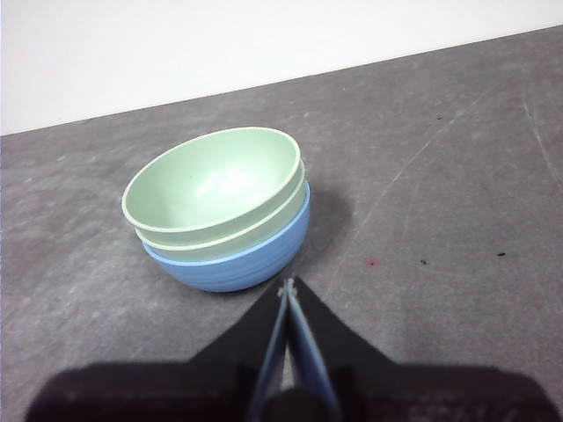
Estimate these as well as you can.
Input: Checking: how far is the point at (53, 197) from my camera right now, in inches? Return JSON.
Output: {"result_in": 21}
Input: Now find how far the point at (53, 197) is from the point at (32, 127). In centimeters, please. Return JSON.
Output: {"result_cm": 41}
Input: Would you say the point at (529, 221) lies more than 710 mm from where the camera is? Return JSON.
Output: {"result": false}
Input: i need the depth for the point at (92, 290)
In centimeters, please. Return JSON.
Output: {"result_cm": 36}
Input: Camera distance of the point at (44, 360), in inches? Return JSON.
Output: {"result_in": 12}
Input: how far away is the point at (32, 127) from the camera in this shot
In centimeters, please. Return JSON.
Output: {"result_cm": 84}
